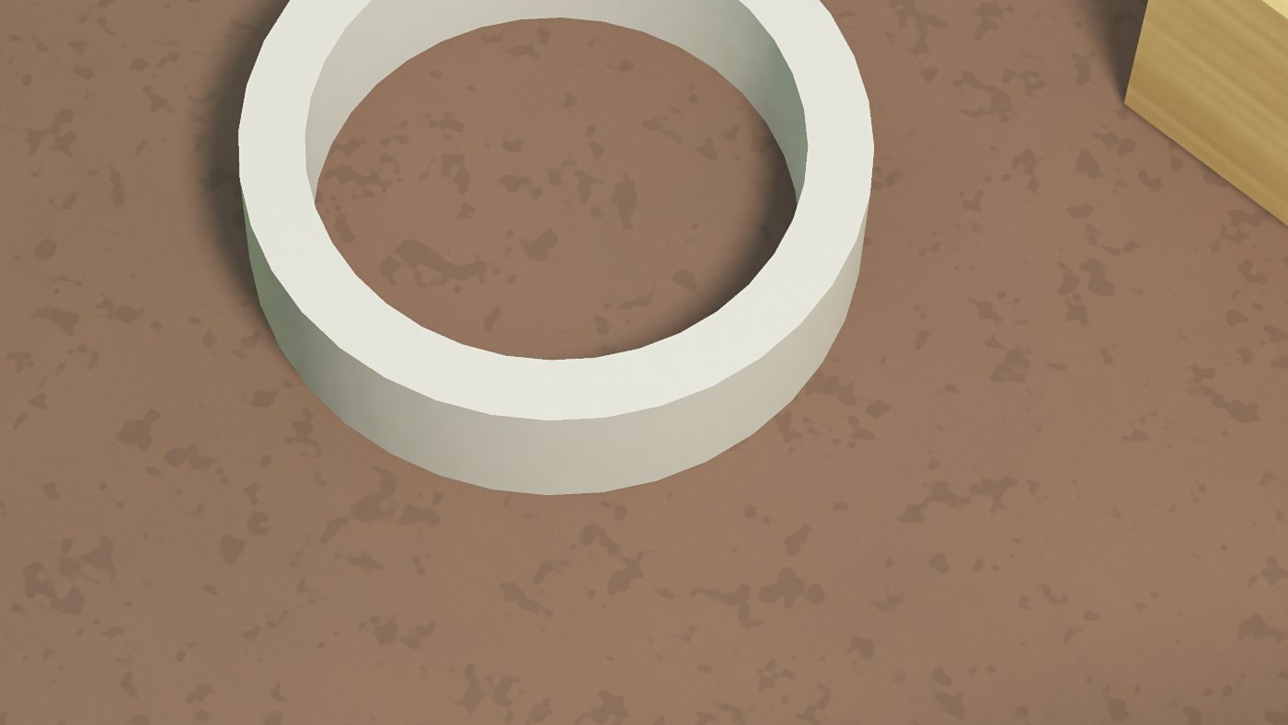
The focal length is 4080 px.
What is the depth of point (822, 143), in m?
0.617
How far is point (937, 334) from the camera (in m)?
0.630
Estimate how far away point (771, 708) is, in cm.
59.9
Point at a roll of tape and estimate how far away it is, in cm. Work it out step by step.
Location: (571, 400)
Edges: (248, 247), (862, 247)
Size in the image = 862 - 248 = 614 px
Real size: about 9.2 cm
Distance = focal length * real size / size in the image = 4080 * 9.2 / 614 = 61.1 cm
